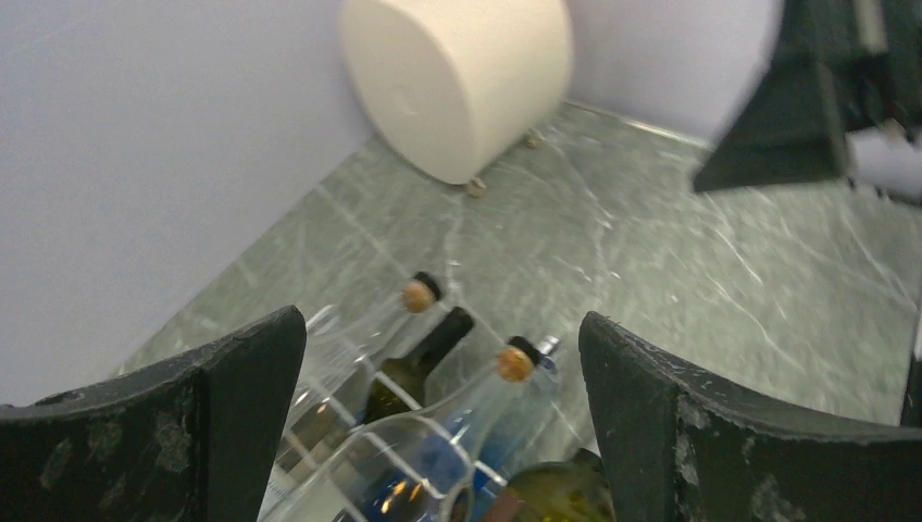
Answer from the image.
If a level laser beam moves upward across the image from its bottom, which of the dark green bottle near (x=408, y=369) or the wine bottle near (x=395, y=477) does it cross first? the wine bottle
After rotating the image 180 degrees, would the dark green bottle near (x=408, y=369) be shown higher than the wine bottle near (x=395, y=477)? no
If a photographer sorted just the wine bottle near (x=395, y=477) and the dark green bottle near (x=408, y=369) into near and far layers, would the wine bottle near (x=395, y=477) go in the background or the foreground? the foreground
